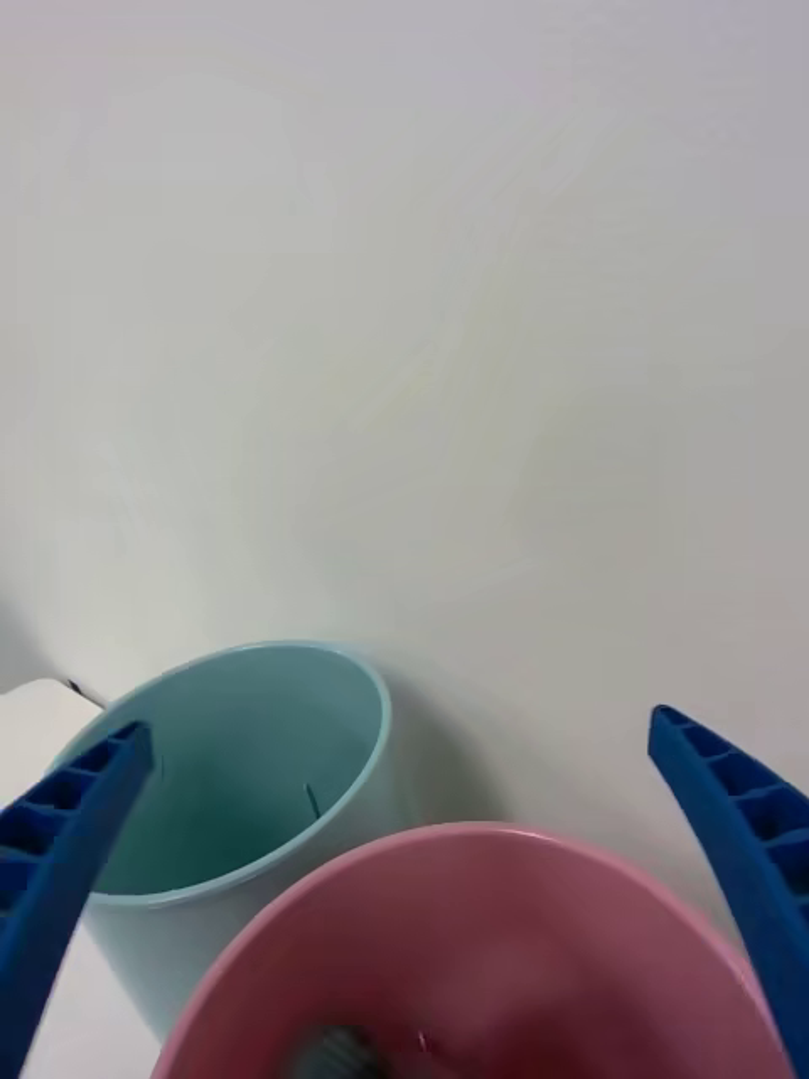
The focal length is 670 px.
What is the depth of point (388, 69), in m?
0.221
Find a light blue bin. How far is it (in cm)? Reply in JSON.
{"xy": [253, 776], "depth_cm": 39.7}
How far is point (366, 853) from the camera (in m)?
0.232
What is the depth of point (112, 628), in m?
0.639
